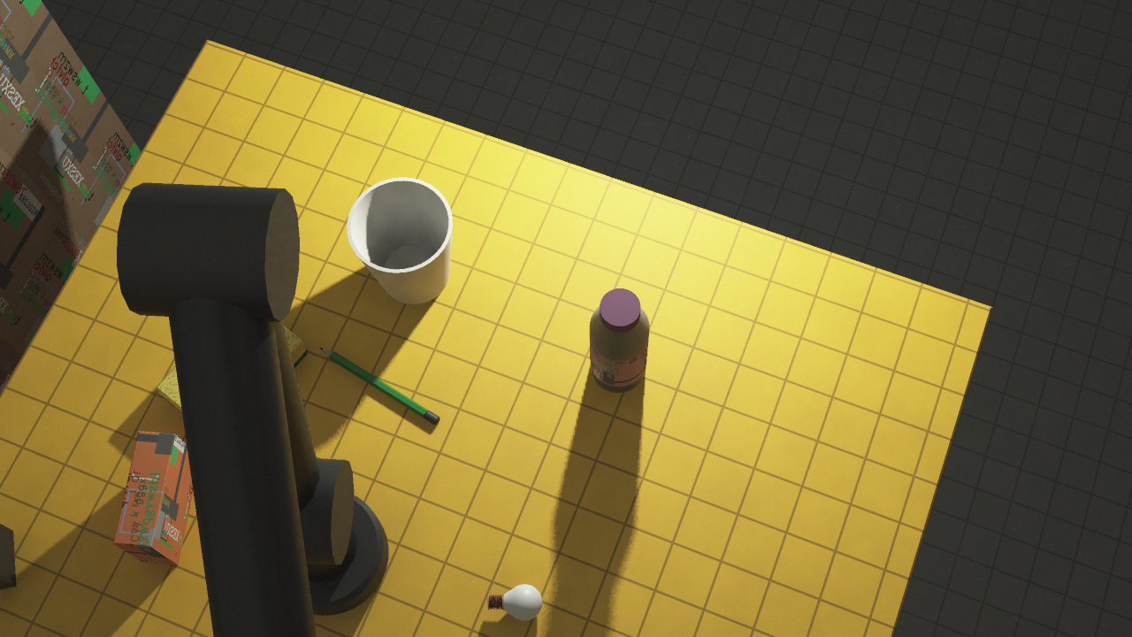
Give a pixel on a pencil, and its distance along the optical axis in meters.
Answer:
(382,387), 1.068 meters

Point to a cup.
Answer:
(403,237)

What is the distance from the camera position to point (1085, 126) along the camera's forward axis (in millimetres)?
1910

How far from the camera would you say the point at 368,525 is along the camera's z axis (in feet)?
3.273

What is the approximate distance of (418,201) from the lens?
41.84 inches

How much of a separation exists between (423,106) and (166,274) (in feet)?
4.314

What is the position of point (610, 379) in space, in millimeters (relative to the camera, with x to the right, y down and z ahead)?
(35, 49, 1042)

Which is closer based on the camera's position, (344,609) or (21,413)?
(344,609)

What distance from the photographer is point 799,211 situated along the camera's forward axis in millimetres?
1871

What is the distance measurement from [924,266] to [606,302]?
3.260 feet

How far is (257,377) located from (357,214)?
37.1 cm

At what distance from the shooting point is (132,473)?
0.984m

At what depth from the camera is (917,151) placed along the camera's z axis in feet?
6.240

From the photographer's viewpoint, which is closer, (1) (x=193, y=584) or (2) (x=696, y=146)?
(1) (x=193, y=584)

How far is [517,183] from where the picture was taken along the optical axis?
114.3 cm

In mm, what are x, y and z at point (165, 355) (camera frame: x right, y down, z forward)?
(-332, 30, 1091)

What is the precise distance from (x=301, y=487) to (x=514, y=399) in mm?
271

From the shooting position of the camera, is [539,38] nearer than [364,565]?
No

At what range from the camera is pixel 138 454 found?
3.247 ft
